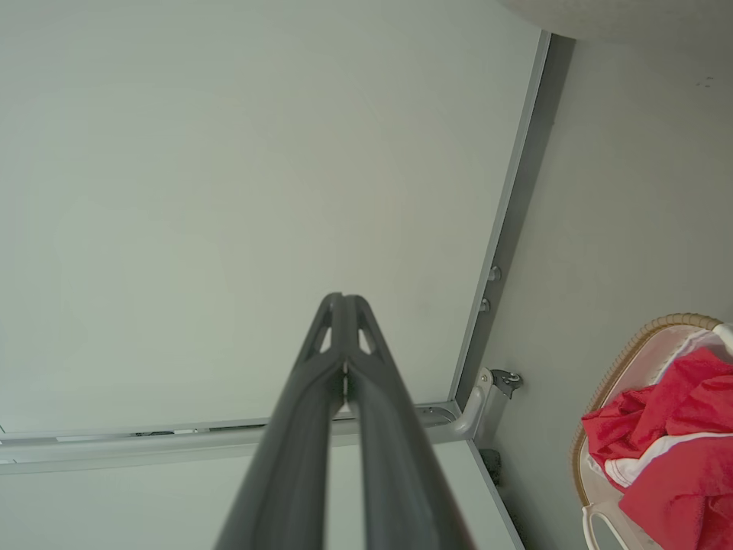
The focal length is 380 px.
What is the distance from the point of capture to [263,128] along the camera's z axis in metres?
0.66

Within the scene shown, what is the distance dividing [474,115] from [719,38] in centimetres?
33.7

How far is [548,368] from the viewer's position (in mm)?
802

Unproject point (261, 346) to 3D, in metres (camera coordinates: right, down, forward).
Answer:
(-0.250, 0.169, 0.866)

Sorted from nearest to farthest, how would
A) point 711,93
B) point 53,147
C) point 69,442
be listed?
point 711,93
point 53,147
point 69,442

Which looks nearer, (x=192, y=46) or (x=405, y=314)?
(x=192, y=46)

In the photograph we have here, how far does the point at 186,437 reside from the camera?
2.928 ft

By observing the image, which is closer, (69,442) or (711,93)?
(711,93)

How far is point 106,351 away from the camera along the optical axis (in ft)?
2.57

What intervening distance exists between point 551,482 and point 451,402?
0.36 metres

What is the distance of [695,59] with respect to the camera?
50.5cm

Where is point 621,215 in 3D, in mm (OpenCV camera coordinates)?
(403, -93, 627)

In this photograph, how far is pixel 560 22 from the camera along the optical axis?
1.264ft

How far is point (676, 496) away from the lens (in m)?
0.34

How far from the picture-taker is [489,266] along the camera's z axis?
88.6 centimetres

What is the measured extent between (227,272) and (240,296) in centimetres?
6.3

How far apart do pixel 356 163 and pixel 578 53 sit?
435 millimetres

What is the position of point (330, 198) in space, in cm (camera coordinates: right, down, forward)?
(-7.0, -15.1, 74.1)

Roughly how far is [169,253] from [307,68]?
1.391 feet

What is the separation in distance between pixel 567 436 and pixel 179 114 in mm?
927

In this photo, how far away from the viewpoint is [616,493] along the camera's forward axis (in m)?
0.49

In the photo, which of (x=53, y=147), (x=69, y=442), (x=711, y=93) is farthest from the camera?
(x=69, y=442)

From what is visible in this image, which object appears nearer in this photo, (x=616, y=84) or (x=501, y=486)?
(x=616, y=84)
